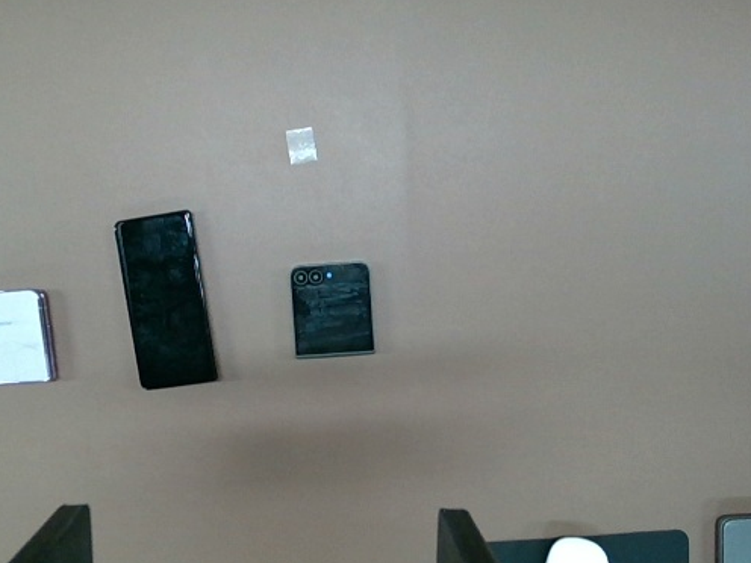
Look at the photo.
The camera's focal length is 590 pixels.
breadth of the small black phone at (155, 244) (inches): 3
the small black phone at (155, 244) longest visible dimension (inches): 6
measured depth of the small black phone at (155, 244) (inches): 21
